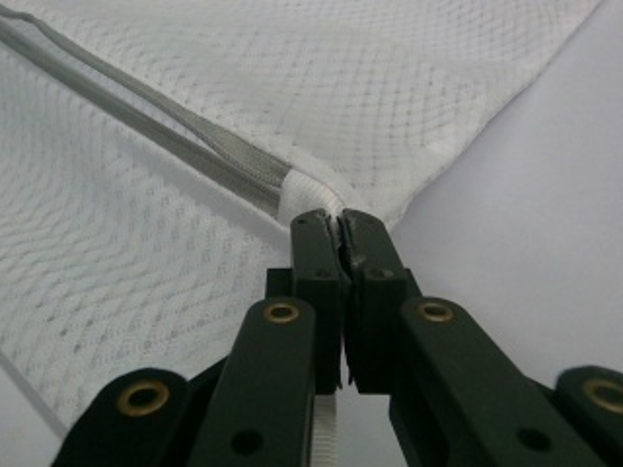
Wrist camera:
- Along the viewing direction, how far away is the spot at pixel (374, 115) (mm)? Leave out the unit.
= 184
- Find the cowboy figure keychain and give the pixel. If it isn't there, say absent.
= absent
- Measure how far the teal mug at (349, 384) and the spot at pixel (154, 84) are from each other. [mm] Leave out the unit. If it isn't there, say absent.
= absent
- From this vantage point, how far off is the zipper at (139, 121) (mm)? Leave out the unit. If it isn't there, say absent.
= 163
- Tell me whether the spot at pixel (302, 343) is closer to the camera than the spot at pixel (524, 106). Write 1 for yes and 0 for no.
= 1
